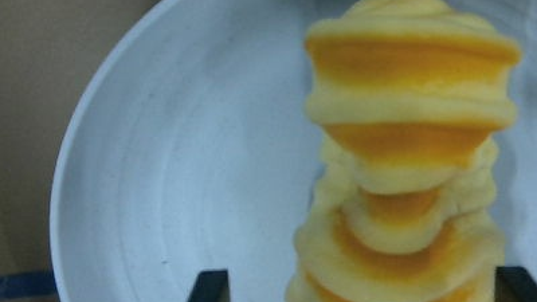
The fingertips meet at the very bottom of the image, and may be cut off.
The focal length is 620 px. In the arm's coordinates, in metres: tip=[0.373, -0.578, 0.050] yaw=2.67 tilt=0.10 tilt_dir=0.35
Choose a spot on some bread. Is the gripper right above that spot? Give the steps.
Bread: pixel (414, 153)
Where the gripper would land: (360, 286)
Gap right in the picture ≈ 0.014 m
Gap up in the picture ≈ 0.037 m
Picture right, in the arm's axes = (cos(yaw), sin(yaw)) = (cos(2.67), sin(2.67)) = (-0.891, 0.454)
Picture up, in the arm's axes = (-sin(yaw), cos(yaw)) = (-0.454, -0.891)
Move = gap right × picture right + gap up × picture up = 0.014 × (-0.891, 0.454) + 0.037 × (-0.454, -0.891) = (-0.029, -0.027) m
New position = tip + move = (0.373, -0.578) + (-0.029, -0.027) = (0.344, -0.605) m
Distance to move = √((-0.029)² + (-0.027)²) = 0.040 m
Lined up (within 0.02 m)? 0.040 ≥ 0.02, so no
